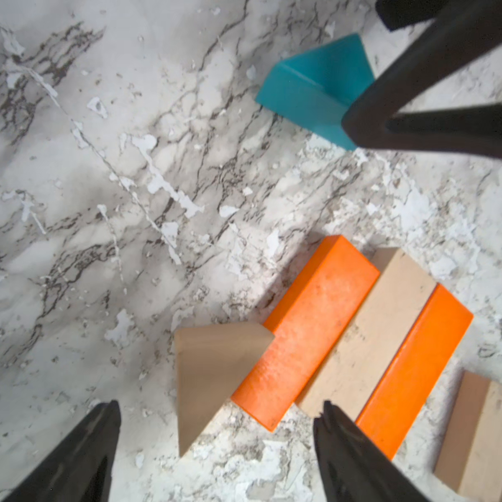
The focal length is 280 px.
Relative to where the hand is now, is the long orange bar at (312, 314) left or right?
Right.
How far the fingers are from the teal triangle at (315, 82)?
0.123 m.
How far is the tan triangle at (217, 364) from where the fingertips are?
0.018 m.
